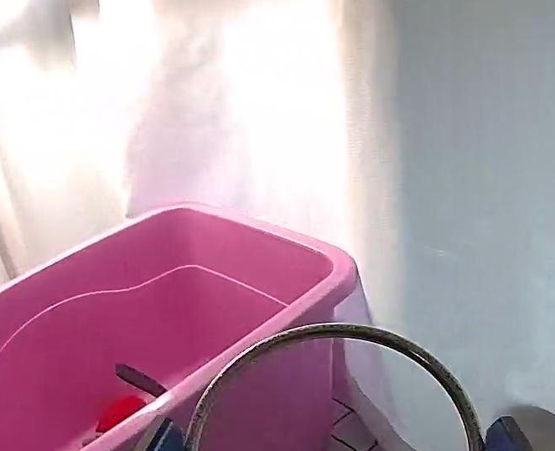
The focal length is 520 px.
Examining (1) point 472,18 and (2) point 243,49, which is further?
(2) point 243,49

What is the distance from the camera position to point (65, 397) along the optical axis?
0.47 m

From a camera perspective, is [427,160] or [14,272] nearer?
[427,160]

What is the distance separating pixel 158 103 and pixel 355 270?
0.810 feet

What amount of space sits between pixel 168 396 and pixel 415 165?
18.0cm

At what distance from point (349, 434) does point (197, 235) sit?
9.69 inches

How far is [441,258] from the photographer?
0.28 meters

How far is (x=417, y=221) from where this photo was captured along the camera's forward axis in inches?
10.95

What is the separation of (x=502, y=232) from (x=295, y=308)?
0.451ft

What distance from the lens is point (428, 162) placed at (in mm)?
261

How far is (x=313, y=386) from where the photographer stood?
385mm

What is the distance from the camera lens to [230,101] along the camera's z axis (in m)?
0.47

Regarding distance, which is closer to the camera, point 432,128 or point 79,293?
point 432,128

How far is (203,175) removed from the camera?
0.52 meters

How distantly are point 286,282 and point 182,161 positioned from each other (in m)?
0.17

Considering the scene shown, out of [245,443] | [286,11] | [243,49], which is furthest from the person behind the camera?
[243,49]

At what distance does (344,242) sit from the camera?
1.357ft

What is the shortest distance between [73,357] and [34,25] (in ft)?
1.35

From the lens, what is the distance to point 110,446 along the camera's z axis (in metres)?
0.24

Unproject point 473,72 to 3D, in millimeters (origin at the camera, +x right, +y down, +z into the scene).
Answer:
(98, -82, 247)

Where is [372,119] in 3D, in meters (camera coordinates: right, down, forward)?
(0.050, -0.058, 0.274)

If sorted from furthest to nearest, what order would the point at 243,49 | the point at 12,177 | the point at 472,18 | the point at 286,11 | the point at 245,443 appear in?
the point at 12,177 > the point at 243,49 > the point at 286,11 > the point at 245,443 > the point at 472,18

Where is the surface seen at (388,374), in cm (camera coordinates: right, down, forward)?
(8.0, 10.8, 36.0)
